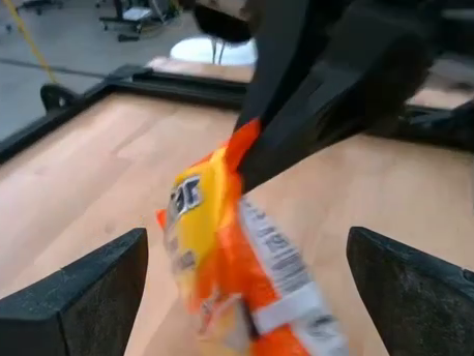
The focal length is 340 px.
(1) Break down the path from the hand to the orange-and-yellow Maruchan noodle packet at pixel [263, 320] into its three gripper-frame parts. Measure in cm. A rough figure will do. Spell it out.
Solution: right: zero centimetres / down: one centimetre / back: two centimetres
